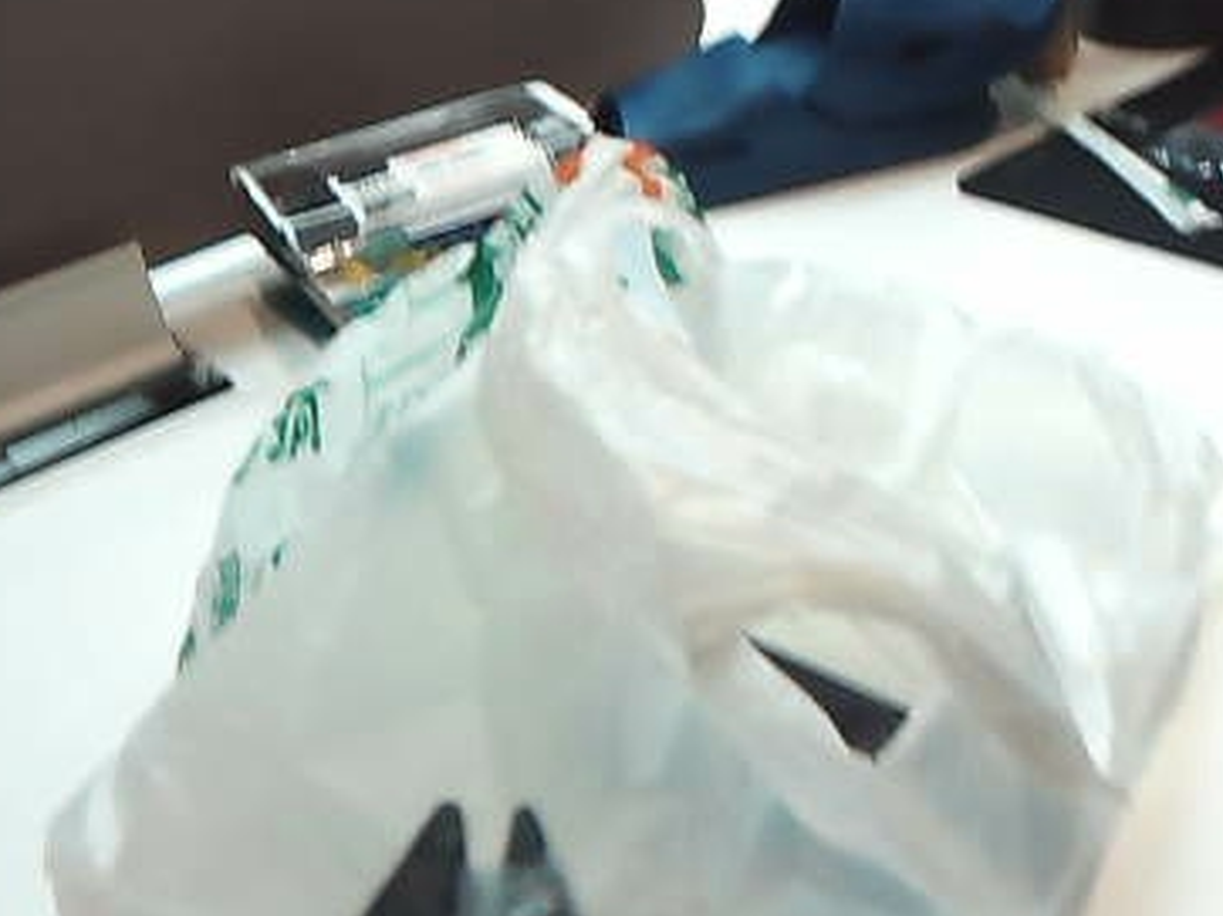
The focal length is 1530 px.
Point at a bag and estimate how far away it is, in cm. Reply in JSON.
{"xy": [508, 542], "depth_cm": 35.5}
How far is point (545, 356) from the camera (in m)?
0.284
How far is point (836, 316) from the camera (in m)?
0.536
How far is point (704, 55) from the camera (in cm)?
90.4
